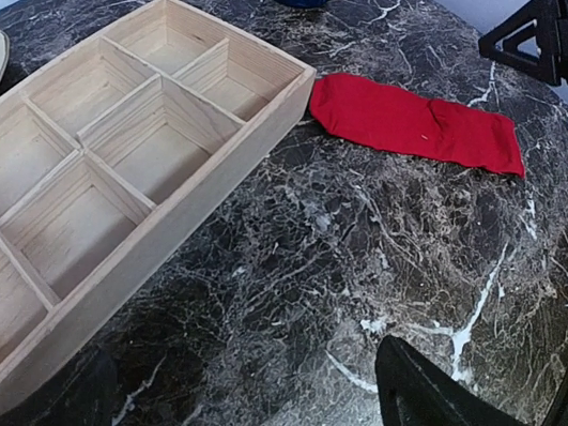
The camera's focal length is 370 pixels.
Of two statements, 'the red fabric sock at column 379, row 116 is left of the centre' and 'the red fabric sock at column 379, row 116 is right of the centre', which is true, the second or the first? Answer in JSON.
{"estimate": "the second"}
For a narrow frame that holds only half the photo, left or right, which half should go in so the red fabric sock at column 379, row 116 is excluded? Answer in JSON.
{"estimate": "left"}
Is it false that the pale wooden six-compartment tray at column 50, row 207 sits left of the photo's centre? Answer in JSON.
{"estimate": "no"}
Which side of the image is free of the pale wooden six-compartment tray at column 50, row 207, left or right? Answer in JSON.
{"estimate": "right"}
